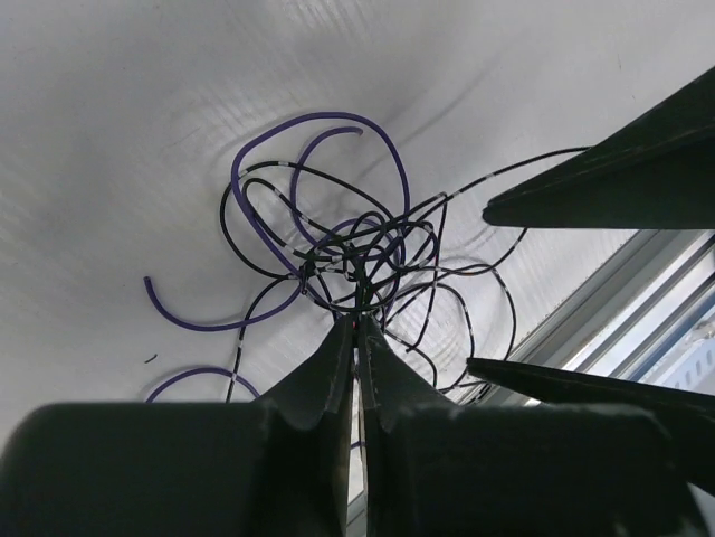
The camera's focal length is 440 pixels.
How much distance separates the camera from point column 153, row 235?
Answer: 0.139 m
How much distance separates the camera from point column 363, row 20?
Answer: 0.138 m
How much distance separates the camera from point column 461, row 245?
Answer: 0.186 m
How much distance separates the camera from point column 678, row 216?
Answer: 0.109 m
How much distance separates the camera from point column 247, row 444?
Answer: 0.034 m
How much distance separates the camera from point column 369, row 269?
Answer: 0.174 m
